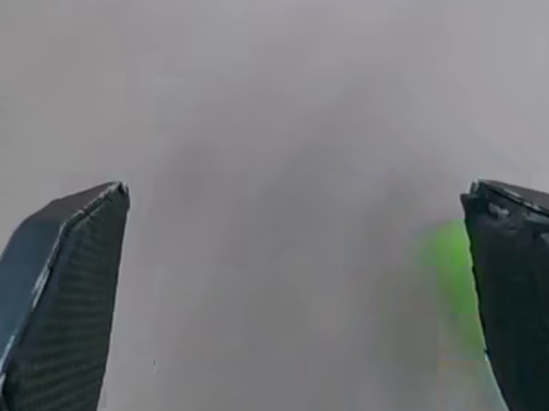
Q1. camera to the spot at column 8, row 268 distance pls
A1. 6.7 cm from the camera.

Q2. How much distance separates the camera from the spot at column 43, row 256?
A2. The spot at column 43, row 256 sits about 6.9 cm away.

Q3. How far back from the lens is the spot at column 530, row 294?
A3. Around 7.9 cm.

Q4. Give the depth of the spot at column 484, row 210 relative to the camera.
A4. It's roughly 9.6 cm from the lens.

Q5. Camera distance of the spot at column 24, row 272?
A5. Depth: 6.6 cm.

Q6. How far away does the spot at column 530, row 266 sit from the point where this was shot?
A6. Looks like 7.9 cm.

